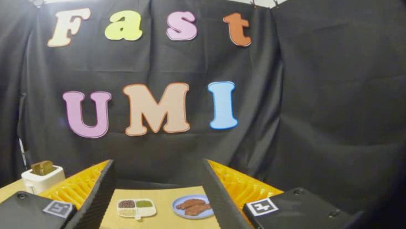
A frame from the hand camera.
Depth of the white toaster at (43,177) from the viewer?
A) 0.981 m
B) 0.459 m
B) 0.459 m
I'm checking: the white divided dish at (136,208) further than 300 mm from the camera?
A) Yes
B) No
A) Yes
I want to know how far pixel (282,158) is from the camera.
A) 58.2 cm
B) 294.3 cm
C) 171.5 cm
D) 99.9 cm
D) 99.9 cm
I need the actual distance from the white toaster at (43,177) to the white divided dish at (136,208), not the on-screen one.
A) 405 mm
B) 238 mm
A) 405 mm
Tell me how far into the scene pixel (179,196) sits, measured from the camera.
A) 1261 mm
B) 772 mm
B) 772 mm
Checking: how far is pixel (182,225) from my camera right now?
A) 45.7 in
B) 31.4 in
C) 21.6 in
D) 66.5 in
C) 21.6 in
